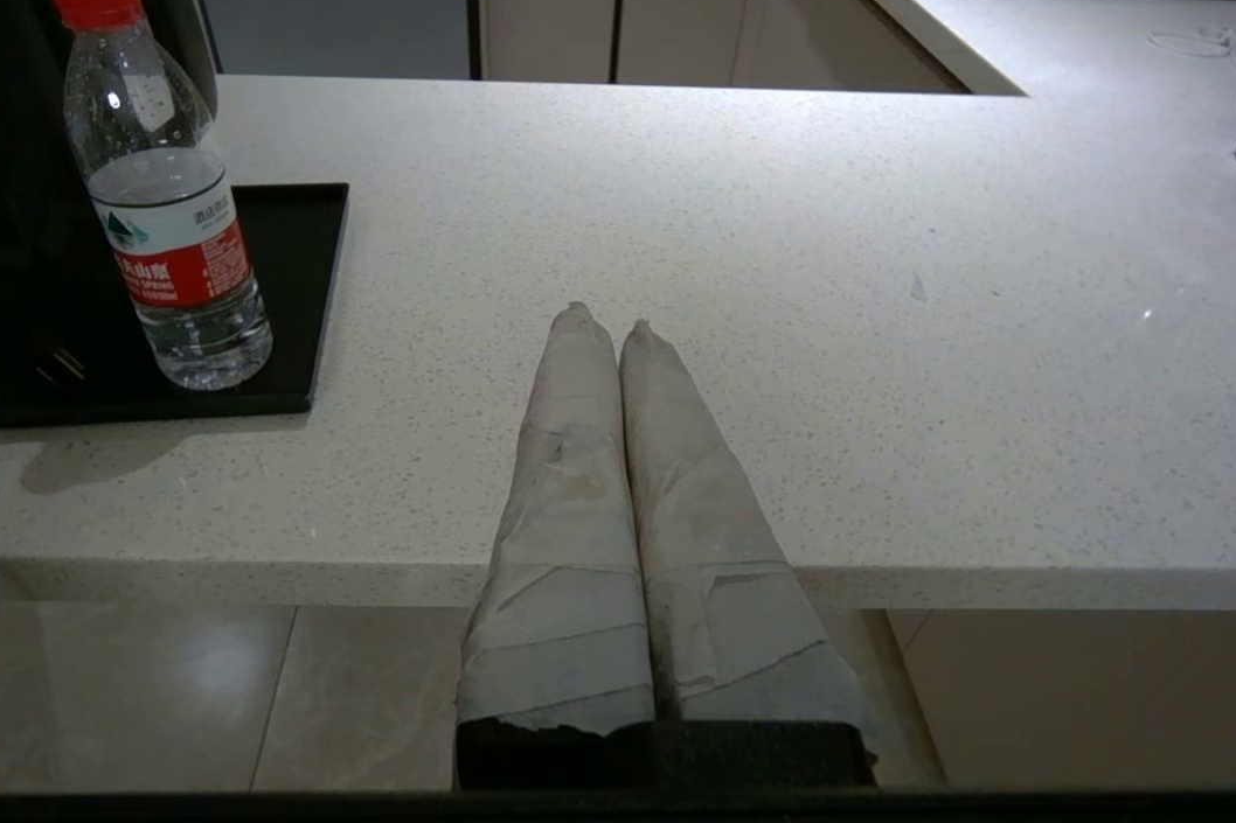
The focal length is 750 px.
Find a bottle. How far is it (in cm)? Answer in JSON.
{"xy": [145, 150], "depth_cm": 33.5}
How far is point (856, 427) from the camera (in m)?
0.414
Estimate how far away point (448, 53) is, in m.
1.975
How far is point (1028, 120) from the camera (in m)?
0.732
